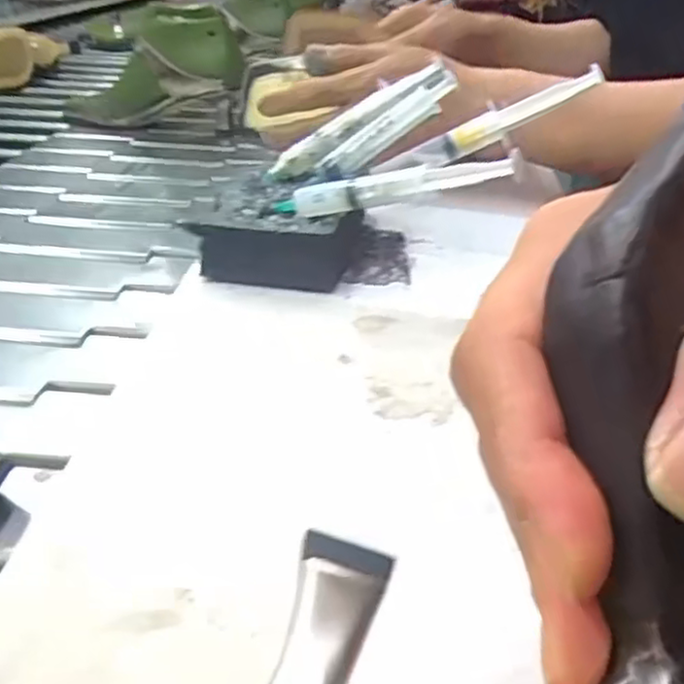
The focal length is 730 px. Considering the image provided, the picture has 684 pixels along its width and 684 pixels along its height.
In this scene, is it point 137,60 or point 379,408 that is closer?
point 379,408

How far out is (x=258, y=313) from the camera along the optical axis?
38.2 centimetres

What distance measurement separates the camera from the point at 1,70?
3.651 ft

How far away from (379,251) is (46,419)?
8.29 inches

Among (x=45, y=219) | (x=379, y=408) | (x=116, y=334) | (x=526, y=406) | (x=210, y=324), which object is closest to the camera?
(x=526, y=406)

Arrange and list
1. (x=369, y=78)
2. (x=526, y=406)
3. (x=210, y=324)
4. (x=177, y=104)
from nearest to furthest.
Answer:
(x=526, y=406), (x=210, y=324), (x=369, y=78), (x=177, y=104)

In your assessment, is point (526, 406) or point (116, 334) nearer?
point (526, 406)

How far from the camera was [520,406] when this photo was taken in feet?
0.453

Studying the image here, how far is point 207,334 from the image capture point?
38.5 cm

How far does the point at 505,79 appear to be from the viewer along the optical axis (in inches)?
20.66

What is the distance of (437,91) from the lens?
1.440 feet

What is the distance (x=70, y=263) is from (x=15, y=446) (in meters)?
0.225

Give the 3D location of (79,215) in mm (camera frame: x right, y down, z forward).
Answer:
(-233, -112, 647)

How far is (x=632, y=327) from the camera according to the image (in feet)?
0.422

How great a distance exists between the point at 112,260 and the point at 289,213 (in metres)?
0.208

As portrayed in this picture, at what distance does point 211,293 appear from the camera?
1.319 feet

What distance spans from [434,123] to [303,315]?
0.158 meters

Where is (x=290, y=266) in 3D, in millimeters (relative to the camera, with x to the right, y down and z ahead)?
(-29, -41, 402)

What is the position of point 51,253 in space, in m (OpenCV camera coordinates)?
(-0.227, -0.070, 0.572)

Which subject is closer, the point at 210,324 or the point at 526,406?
the point at 526,406

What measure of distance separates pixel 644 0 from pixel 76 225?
631 millimetres

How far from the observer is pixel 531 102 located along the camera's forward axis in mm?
414

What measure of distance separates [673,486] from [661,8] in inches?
32.14
